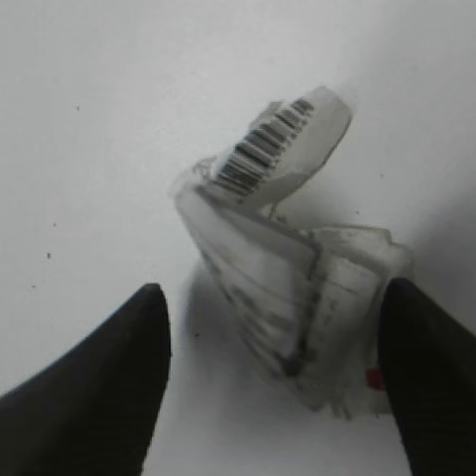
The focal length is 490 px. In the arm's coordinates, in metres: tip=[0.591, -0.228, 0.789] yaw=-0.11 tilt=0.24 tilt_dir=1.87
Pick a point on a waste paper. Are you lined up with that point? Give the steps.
Waste paper: pixel (293, 288)
Where the gripper would land: (275, 322)
Gap right in the image ≈ 0.005 m
Gap up in the image ≈ 0.016 m
Image right, in the arm's axes = (cos(yaw), sin(yaw)) = (cos(-0.11), sin(-0.11)) = (0.994, -0.110)
Image up, in the arm's axes = (-sin(yaw), cos(yaw)) = (0.110, 0.994)
Move = gap right × image right + gap up × image up = 0.005 × (0.994, -0.110) + 0.016 × (0.110, 0.994) = (0.007, 0.015) m
Target = tip + move = (0.591, -0.228) + (0.007, 0.015) = (0.598, -0.213) m
Distance to move = √(0.007² + 0.015²) = 0.017 m
Lined up (within 0.02 m)? 0.017 < 0.02, so yes
